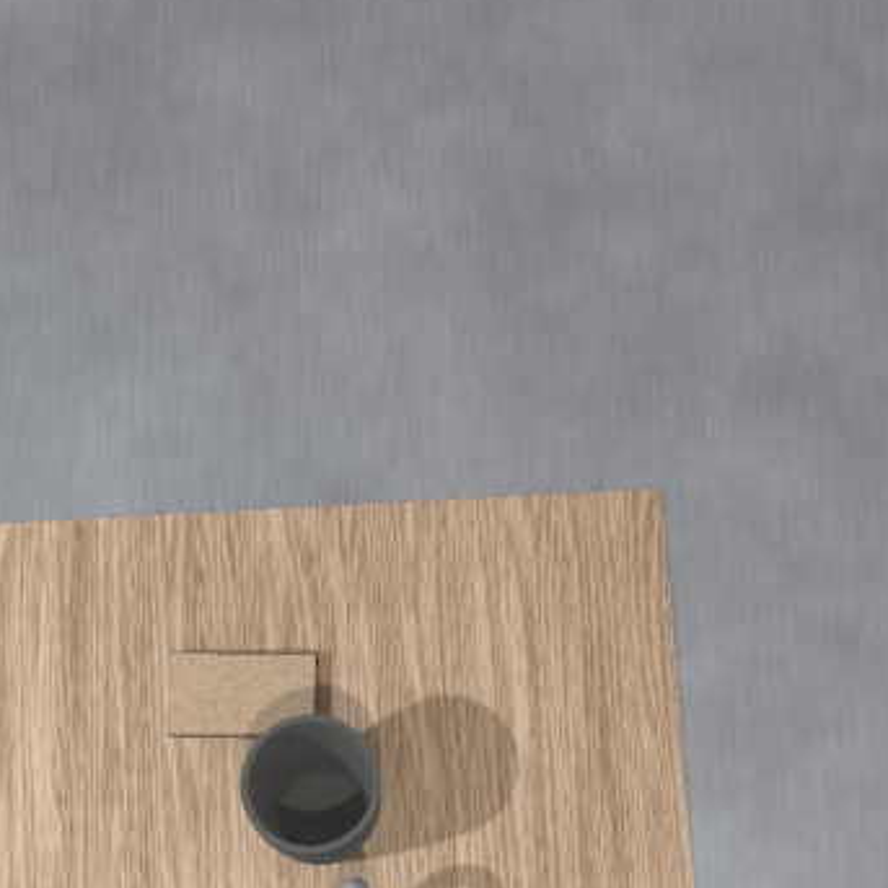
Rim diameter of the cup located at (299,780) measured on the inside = 5.3 cm
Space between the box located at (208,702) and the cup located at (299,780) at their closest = 1.2 cm
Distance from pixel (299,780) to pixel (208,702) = 5.4 cm
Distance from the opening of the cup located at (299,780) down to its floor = 7.6 cm
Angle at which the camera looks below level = 71 degrees
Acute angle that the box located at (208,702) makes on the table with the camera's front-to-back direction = 86 degrees
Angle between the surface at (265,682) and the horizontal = 0 degrees
